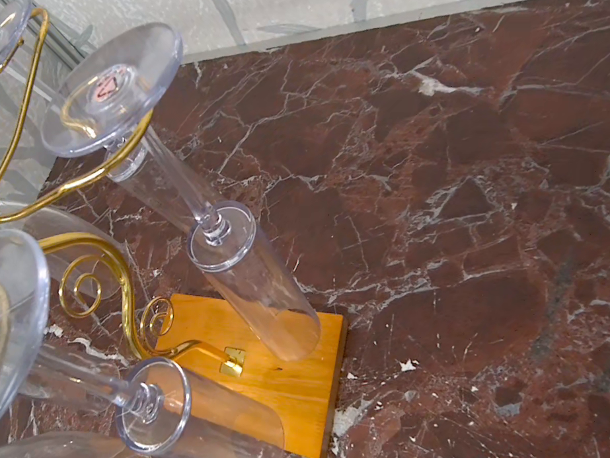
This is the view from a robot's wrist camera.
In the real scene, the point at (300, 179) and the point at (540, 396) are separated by 305 millimeters, point to point.
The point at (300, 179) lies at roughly 552 millimeters from the camera.
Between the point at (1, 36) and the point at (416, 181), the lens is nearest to the point at (1, 36).
